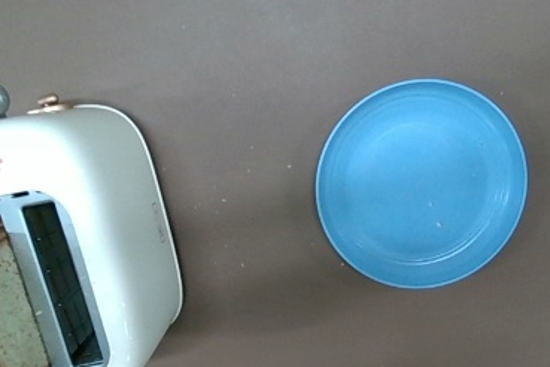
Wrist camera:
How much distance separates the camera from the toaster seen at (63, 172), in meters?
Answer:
0.401 meters.
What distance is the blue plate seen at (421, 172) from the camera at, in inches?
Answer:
21.7 inches.
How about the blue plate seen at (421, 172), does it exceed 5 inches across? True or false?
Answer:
True.
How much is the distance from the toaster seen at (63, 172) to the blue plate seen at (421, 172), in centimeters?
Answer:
31.9 centimeters.
